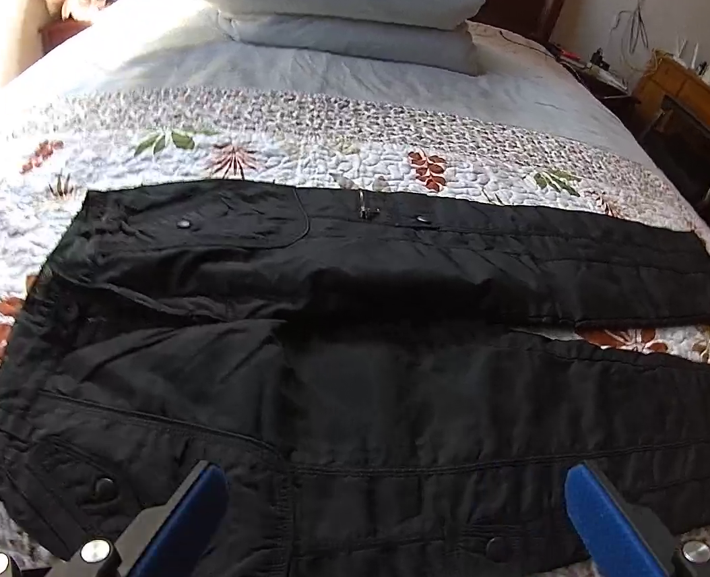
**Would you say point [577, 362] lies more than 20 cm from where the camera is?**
yes

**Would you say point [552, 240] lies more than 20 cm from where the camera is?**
yes

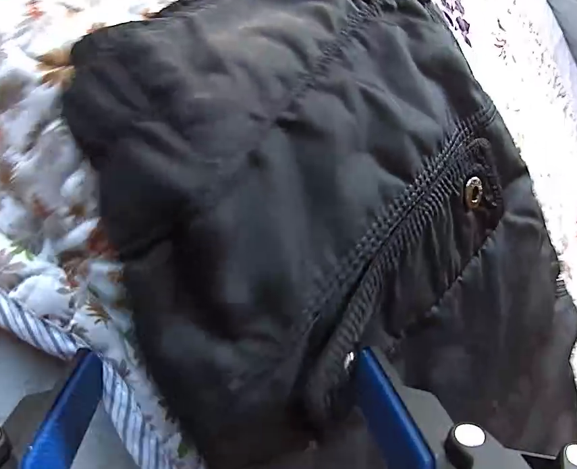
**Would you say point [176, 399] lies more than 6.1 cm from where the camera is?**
yes

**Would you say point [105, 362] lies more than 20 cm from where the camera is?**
no

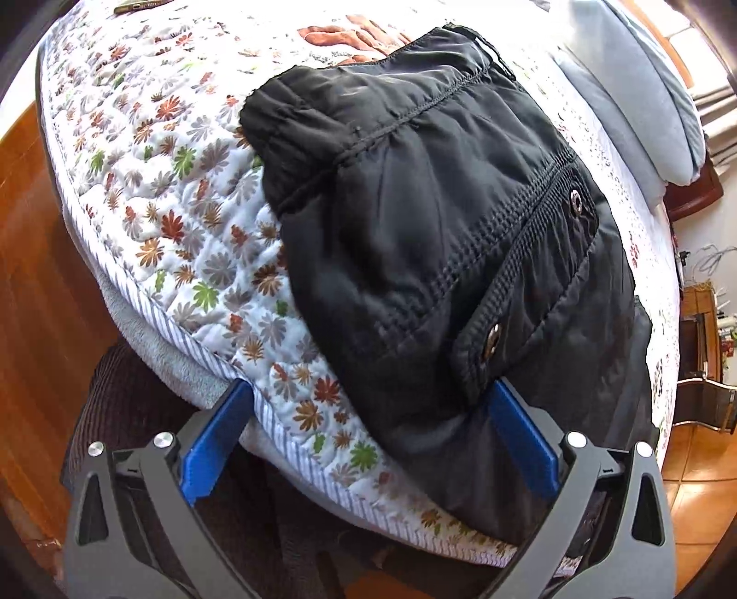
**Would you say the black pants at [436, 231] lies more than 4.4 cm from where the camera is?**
yes

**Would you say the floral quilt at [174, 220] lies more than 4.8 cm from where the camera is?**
yes

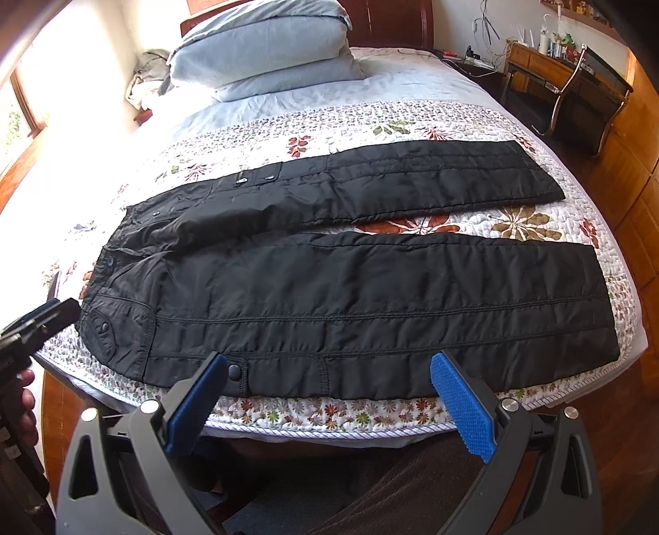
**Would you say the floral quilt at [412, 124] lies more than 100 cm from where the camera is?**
no

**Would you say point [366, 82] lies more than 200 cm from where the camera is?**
no

